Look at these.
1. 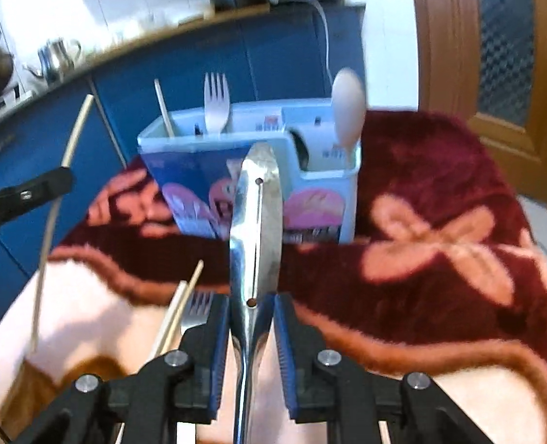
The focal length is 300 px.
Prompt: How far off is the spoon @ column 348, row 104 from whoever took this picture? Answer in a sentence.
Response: The distance between the lens and the spoon @ column 348, row 104 is 17.6 cm.

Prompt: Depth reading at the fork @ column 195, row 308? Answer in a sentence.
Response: The fork @ column 195, row 308 is at a depth of 22.2 cm.

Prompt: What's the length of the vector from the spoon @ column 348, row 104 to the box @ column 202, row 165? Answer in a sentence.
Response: The vector from the spoon @ column 348, row 104 to the box @ column 202, row 165 has a length of 11.8 cm.

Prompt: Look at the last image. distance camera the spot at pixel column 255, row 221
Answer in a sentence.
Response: The estimated depth of the spot at pixel column 255, row 221 from the camera is 12.8 cm.

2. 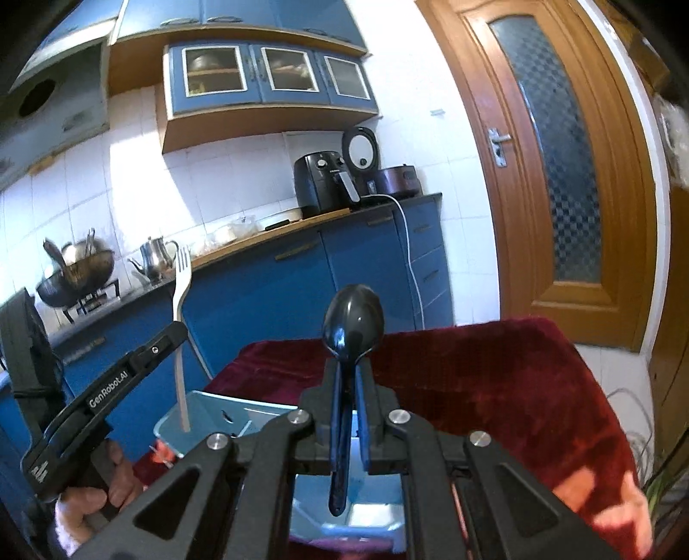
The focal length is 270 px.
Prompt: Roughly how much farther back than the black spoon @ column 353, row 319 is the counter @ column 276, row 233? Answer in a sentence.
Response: The range offset of the counter @ column 276, row 233 beyond the black spoon @ column 353, row 319 is 56.4 cm.

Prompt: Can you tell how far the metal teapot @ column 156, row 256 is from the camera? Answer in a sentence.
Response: The metal teapot @ column 156, row 256 lies at roughly 79.6 cm from the camera.

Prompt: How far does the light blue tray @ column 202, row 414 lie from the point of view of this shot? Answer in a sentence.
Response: Relative to the camera, the light blue tray @ column 202, row 414 sits at a depth of 19.9 cm.

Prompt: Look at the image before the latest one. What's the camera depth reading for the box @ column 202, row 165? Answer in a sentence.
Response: In camera coordinates, the box @ column 202, row 165 has a depth of 22.3 cm.

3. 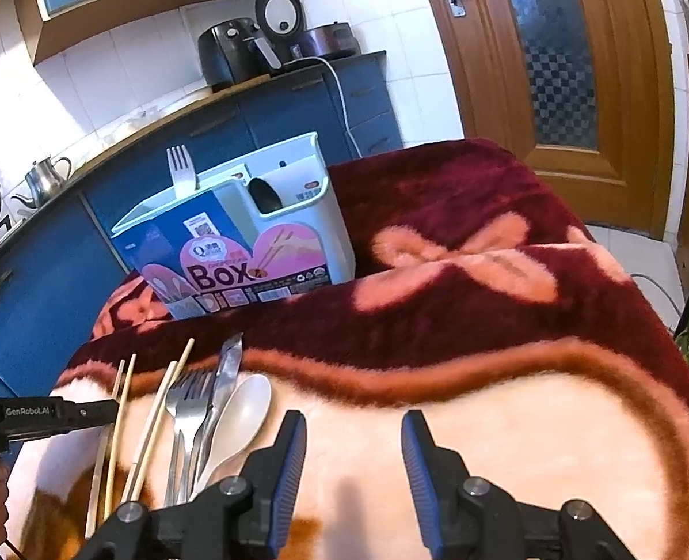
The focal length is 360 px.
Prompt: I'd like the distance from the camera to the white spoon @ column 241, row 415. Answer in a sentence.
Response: The white spoon @ column 241, row 415 lies at roughly 18.5 cm from the camera.

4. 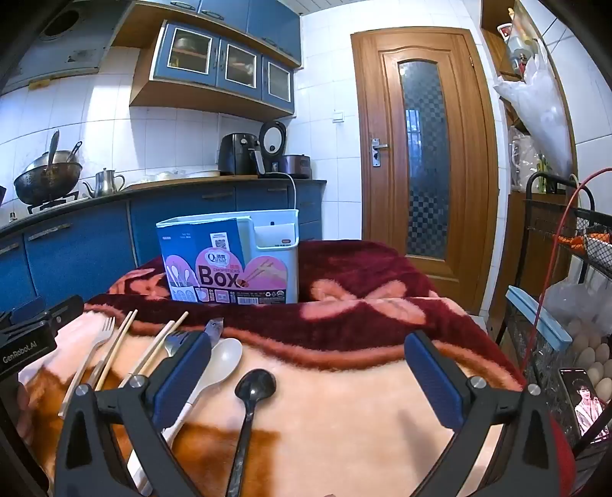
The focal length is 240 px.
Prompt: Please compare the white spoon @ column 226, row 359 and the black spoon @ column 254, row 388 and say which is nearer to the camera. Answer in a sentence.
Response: Out of the white spoon @ column 226, row 359 and the black spoon @ column 254, row 388, closest to the camera is the black spoon.

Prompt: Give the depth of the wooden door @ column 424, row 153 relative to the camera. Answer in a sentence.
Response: The wooden door @ column 424, row 153 appears at a camera distance of 114.3 cm.

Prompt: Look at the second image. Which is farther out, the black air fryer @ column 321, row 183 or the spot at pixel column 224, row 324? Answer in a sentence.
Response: Of the black air fryer @ column 321, row 183 and the spot at pixel column 224, row 324, the more distant from the viewpoint is the black air fryer @ column 321, row 183.

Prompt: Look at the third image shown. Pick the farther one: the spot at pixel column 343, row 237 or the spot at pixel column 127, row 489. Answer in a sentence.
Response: Of the spot at pixel column 343, row 237 and the spot at pixel column 127, row 489, the camera is farther from the spot at pixel column 343, row 237.

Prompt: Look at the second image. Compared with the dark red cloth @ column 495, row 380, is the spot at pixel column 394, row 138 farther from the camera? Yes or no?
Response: Yes

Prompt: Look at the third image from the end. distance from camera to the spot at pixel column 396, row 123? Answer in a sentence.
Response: The spot at pixel column 396, row 123 lies at roughly 120.0 cm from the camera.

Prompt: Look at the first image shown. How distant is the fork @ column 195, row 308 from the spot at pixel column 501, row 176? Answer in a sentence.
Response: The real-world distance between the spot at pixel column 501, row 176 and the fork @ column 195, row 308 is approximately 37.5 cm.

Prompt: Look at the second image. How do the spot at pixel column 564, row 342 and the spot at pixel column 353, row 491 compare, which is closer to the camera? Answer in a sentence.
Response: Checking the spot at pixel column 564, row 342 against the spot at pixel column 353, row 491, the one with less depth is the spot at pixel column 353, row 491.

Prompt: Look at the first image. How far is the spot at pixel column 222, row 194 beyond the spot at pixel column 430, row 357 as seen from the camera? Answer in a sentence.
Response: The spot at pixel column 222, row 194 is farther from the camera than the spot at pixel column 430, row 357 by 7.7 cm.

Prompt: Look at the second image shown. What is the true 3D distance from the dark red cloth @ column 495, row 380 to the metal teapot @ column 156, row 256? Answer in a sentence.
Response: The Euclidean distance from the dark red cloth @ column 495, row 380 to the metal teapot @ column 156, row 256 measures 106.5 cm.

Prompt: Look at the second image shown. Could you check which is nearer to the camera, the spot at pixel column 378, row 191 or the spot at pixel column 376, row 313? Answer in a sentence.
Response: For the spot at pixel column 378, row 191 versus the spot at pixel column 376, row 313, closer to the camera is the spot at pixel column 376, row 313.

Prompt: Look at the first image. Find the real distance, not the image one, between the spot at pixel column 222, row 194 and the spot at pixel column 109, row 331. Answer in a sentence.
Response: Going straight from the spot at pixel column 222, row 194 to the spot at pixel column 109, row 331 covers 15.7 cm.

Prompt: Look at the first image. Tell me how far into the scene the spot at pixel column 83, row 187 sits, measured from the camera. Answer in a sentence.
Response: The distance between the camera and the spot at pixel column 83, row 187 comes out to 60.8 cm.

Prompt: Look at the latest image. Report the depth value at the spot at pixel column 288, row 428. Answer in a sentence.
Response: The estimated depth of the spot at pixel column 288, row 428 from the camera is 12.0 cm.

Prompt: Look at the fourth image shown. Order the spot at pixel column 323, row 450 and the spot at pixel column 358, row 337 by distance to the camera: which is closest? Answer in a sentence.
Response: Between the spot at pixel column 323, row 450 and the spot at pixel column 358, row 337, the one that comes first in depth is the spot at pixel column 323, row 450.

